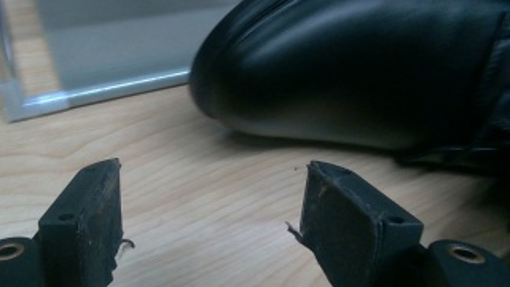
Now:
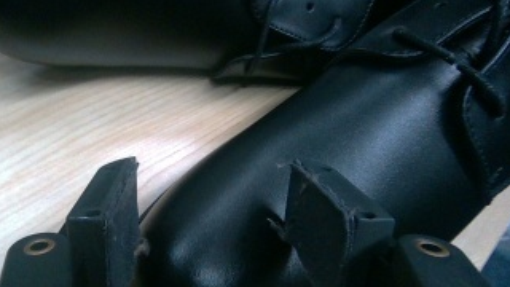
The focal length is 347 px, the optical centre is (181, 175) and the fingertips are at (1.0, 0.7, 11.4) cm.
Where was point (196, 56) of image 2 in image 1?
[387, 138]
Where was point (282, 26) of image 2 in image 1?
[509, 122]
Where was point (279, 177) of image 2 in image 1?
out of view
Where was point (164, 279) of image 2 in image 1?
out of view
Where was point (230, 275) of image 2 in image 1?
out of view
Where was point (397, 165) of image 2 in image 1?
out of view
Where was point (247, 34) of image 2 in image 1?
[457, 127]
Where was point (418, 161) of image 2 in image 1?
out of view
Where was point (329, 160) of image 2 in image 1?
out of view
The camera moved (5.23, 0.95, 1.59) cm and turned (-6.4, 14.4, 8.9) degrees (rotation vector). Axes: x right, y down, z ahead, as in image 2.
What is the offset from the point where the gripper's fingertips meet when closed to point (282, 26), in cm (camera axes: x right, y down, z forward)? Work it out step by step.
Same point in image 1: (509, 122)
Lens distortion: small
With the camera's turn undone = (509, 122) rotated by (6.4, -14.4, -8.9) degrees = (367, 57)
Disparity in x = 367 − 282 = 85 px
Pixels from centre = 367 − 181 = 186 px
Depth = (focal length × move right − pixels from centre × move ahead) / disparity = (347 × 5.23 − 186 × 1.59) / 85 = (1814.81 − 295.74) / 85 = 1519.07 / 85 = 17.9 cm
Right of the camera = (x − centre x) × depth / focal length = (282 − 181) × 17.9 / 347 = 5.2 cm
Down from the camera = (y − centre y) × depth / focal length = (26 − 175) × 17.9 / 347 = -7.7 cm
From the fingertips = (right, down, depth) − fingertips = (5.2, -7.7, 17.9) − (1.0, 0.7, 11.4) = (4.2, -8.4, 6.5) cm
Would closing now pinch that exact spot? no
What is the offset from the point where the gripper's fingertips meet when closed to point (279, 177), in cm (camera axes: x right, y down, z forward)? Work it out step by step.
Same point in image 1: out of view, so can't triangulate
Estimated depth ≈ 11.1 cm
Right of the camera = (x − centre x) × depth / focal length = (279 − 181) × 11.1 / 347 = 3.1 cm
Down from the camera = (y − centre y) × depth / focal length = (177 − 175) × 11.1 / 347 = 0.1 cm
From the fingertips = (right, down, depth) − fingertips = (3.1, 0.1, 11.1) − (1.0, 0.7, 11.4) = (2.1, -0.6, -0.3) cm
Would closing now pinch that exact spot? maybe
